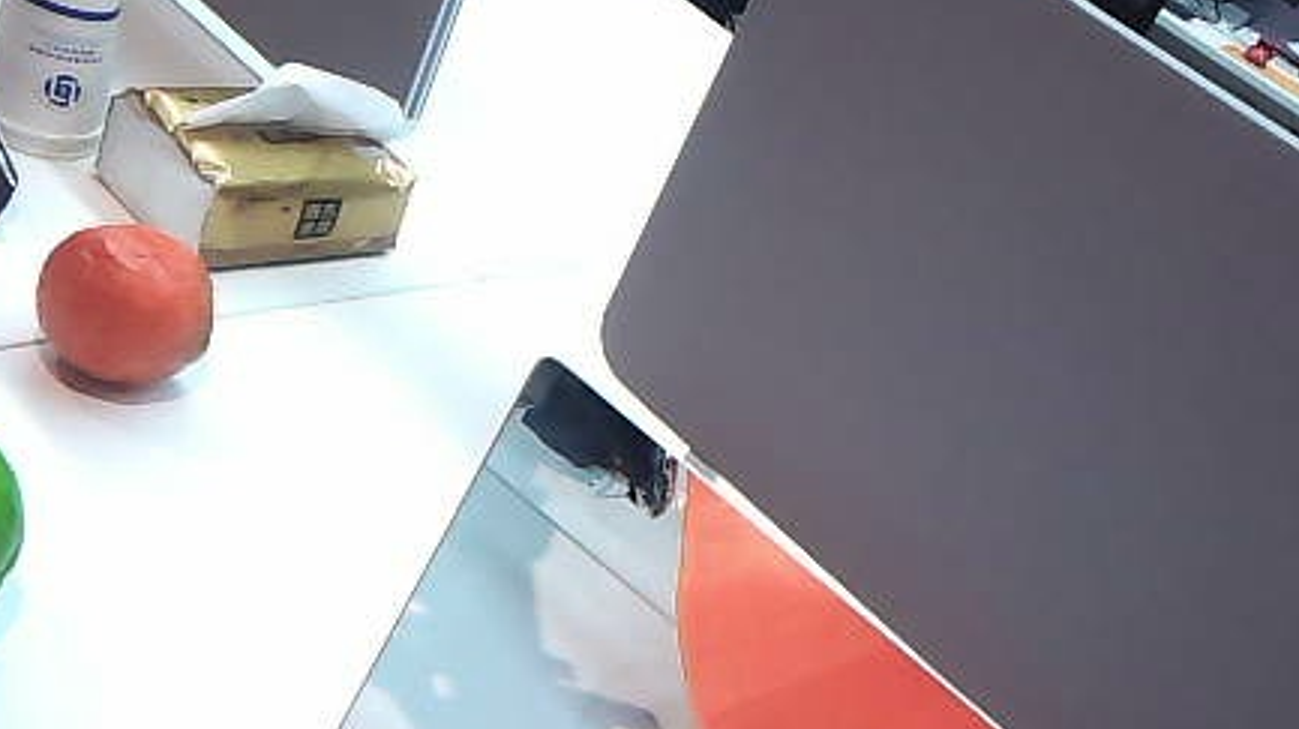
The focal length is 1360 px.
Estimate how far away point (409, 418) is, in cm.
72.4
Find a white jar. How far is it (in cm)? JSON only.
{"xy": [43, 76], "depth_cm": 73.8}
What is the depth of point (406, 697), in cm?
42.9
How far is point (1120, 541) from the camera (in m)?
0.65
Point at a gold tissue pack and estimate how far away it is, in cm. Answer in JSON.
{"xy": [244, 190], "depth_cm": 72.5}
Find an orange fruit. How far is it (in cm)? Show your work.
Pixel: (124, 295)
Edges: (124, 226), (124, 385)
Size in the image = 385 - 226 = 159 px
Actual size ≈ 7.2 cm
Depth = focal length · actual size / size in the image = 1360 · 7.2 / 159 = 61.6 cm
